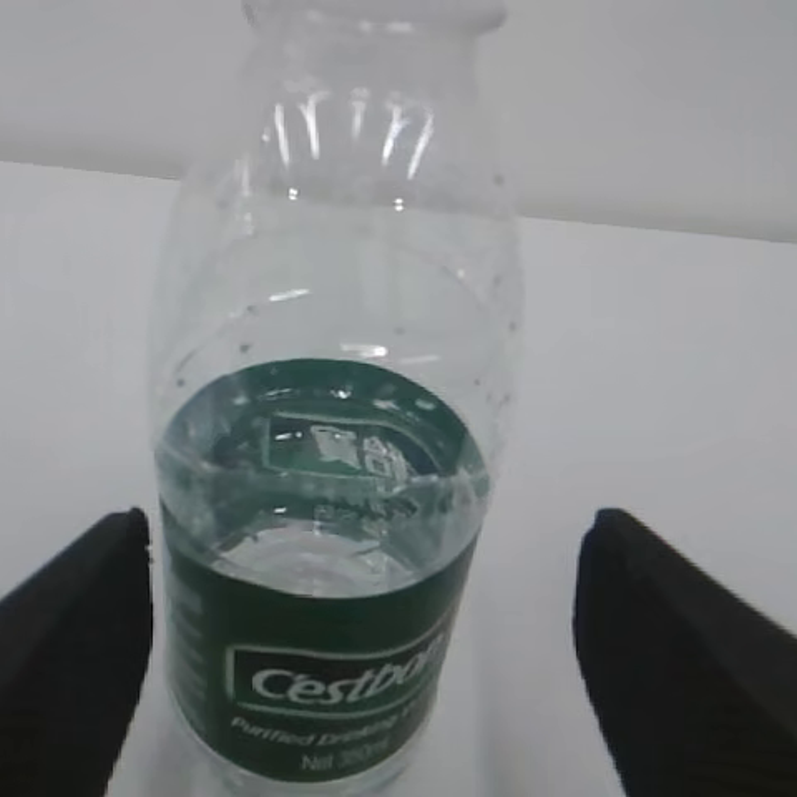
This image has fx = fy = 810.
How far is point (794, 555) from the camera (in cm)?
24.3
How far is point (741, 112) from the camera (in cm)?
39.9
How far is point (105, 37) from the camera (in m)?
0.387
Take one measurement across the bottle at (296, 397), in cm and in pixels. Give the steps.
Actual size: about 12.6 cm
Edges: (151, 397), (512, 397)
Size in the image = 512 - 151 = 361 px
